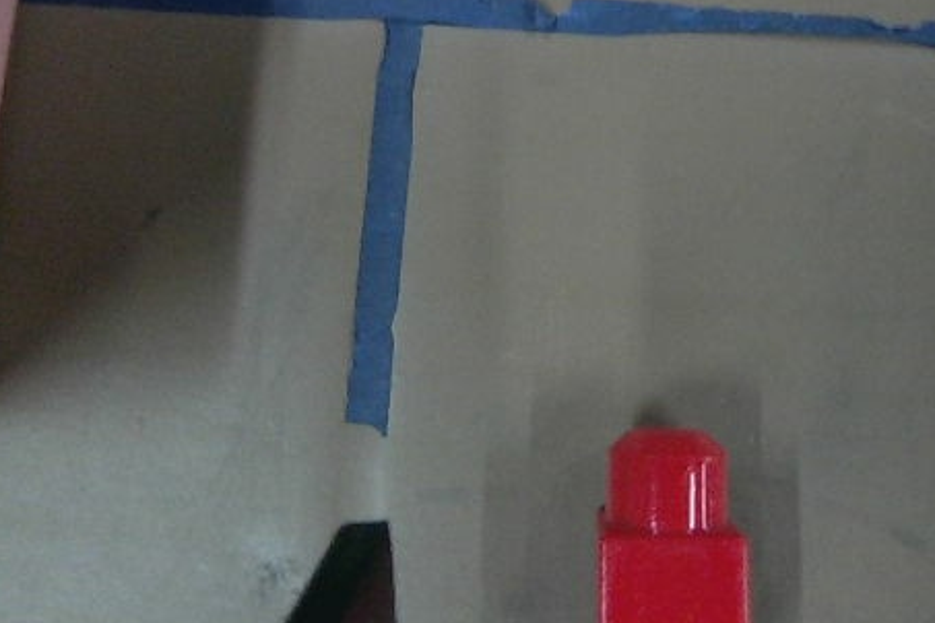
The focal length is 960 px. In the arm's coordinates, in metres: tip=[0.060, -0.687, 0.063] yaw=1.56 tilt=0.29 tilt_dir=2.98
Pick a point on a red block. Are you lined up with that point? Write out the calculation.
Red block: at (675, 617)
Going straight down, the gripper lands at: (657, 501)
Gap right in the image ≈ 0.002 m
Gap up in the image ≈ -0.022 m
Image right, in the arm's axes = (cos(yaw), sin(yaw)) = (cos(1.56), sin(1.56)) = (0.011, 1.000)
Image up, in the arm's axes = (-sin(yaw), cos(yaw)) = (-1.000, 0.011)
Move = gap right × image right + gap up × image up = 0.002 × (0.011, 1.000) + (-0.022) × (-1.000, 0.011) = (0.022, 0.002) m
Target = tip + move = (0.060, -0.687) + (0.022, 0.002) = (0.082, -0.685) m
Distance to move = √(0.022² + 0.002²) = 0.022 m
Lined up (within 0.02 m)? 0.022 ≥ 0.02, so no
